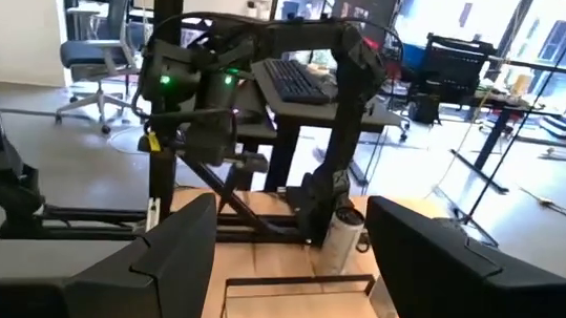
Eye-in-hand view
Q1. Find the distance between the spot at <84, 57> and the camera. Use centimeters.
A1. 276cm.

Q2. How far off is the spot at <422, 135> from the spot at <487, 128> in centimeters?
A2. 72cm.

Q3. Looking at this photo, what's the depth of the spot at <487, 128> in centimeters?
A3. 394cm.

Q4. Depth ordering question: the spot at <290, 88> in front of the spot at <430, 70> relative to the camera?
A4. Yep.

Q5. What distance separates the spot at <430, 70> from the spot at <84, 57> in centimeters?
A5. 272cm.

